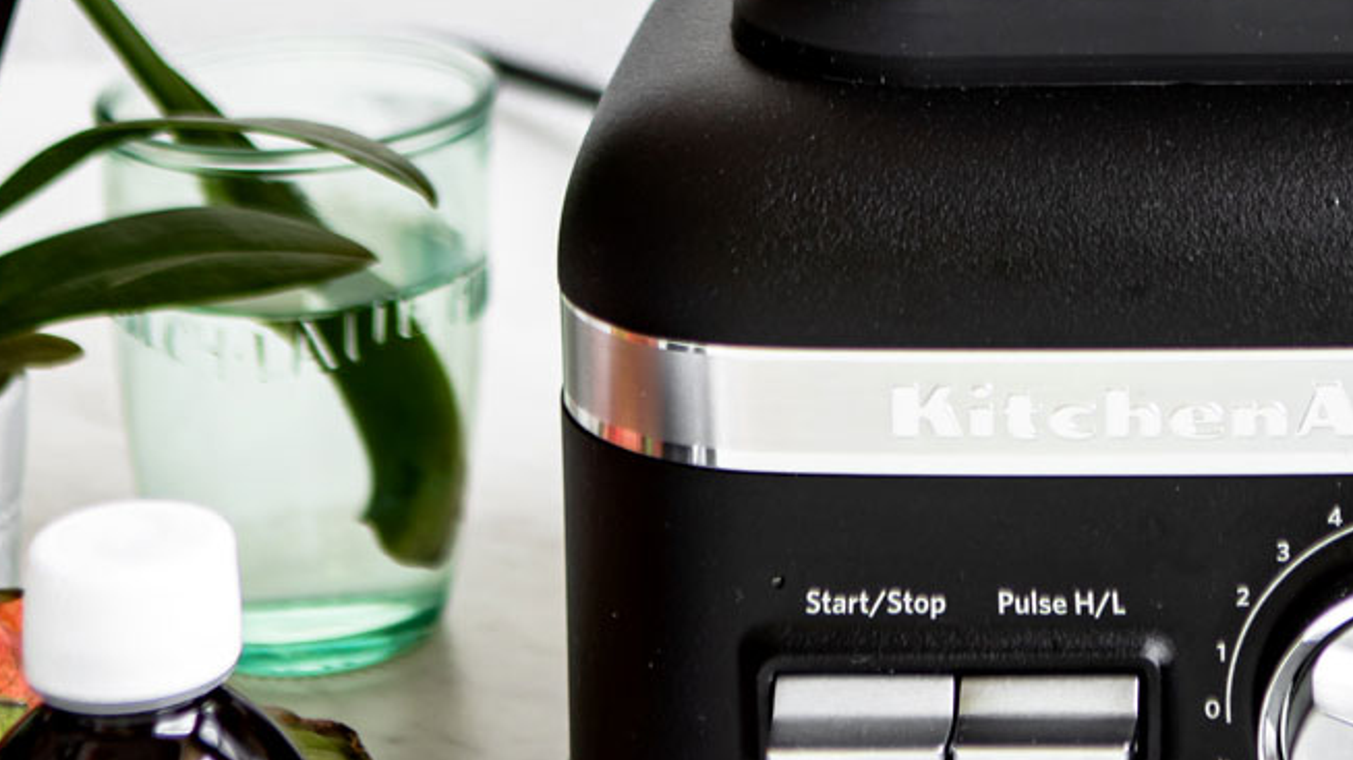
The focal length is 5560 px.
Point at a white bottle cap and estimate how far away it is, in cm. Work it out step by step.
Position in the image: (131, 603)
Edges: (27, 676), (231, 539)
Size in the image = sqrt((231 - 27)^2 + (676 - 539)^2) = 246 px
Real size ≈ 3.6 cm
Distance from the camera = focal length * real size / size in the image = 5560 * 3.6 / 246 = 81.4 cm
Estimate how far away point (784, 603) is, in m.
0.91
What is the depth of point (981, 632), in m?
0.91
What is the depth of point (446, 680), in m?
1.09
